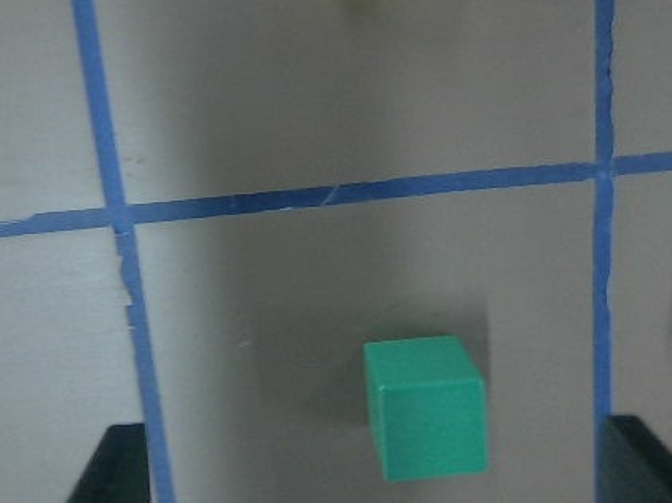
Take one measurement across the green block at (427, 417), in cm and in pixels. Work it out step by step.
Real span ≈ 6.6 cm
Edges: (420, 338), (434, 477)
Span in pixels = √((434 − 420)² + (477 − 338)²) = 140 px
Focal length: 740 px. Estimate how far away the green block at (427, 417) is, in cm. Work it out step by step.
Distance from the camera = focal length × real span ÷ span in pixels = 740 × 6.6 ÷ 140 = 34.9 cm
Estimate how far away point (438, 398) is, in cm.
33.8
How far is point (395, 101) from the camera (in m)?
0.36
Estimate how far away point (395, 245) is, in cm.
37.4
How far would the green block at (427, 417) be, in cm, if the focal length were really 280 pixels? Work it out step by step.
Distance from the camera = focal length × real span ÷ span in pixels = 280 × 6.6 ÷ 140 = 13.2 cm
